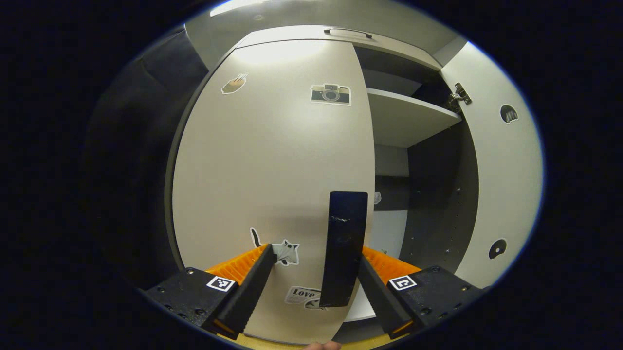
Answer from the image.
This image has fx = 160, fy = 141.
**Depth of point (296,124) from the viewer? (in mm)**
Approximately 150mm.

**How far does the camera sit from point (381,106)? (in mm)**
About 224mm from the camera.

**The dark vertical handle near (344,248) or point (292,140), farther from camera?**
Probably point (292,140).

